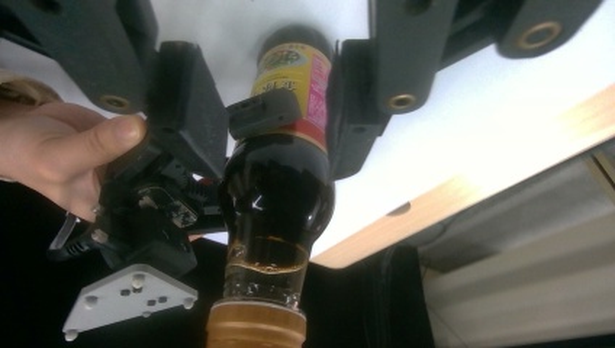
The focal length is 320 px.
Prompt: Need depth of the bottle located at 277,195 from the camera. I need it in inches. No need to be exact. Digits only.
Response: 6

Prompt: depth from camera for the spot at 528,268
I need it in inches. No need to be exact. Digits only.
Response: 53

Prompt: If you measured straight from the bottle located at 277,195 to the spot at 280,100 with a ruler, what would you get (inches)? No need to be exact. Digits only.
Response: 2

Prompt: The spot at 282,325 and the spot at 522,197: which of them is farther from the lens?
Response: spot at 522,197

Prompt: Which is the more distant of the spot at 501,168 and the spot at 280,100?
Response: spot at 501,168

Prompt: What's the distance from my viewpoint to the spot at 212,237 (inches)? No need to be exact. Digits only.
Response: 22

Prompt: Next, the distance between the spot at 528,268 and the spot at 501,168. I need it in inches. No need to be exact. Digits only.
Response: 49

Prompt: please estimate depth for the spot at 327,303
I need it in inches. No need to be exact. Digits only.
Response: 49

